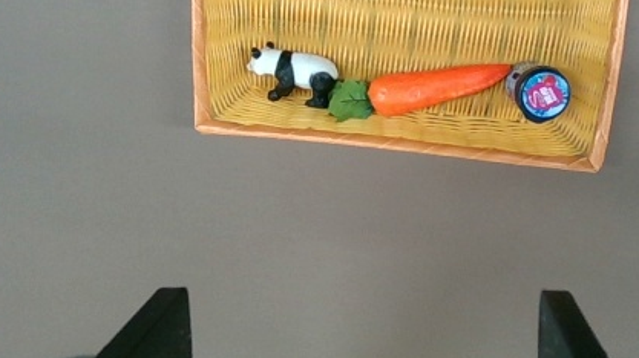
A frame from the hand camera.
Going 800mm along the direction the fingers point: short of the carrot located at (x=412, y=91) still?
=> No.
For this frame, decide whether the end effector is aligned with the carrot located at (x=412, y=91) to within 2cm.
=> No.
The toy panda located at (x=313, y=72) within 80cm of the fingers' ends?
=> Yes.
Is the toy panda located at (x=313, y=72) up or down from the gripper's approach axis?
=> up
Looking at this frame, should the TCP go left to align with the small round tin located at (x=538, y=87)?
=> No.
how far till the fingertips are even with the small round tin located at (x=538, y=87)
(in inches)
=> 14.5
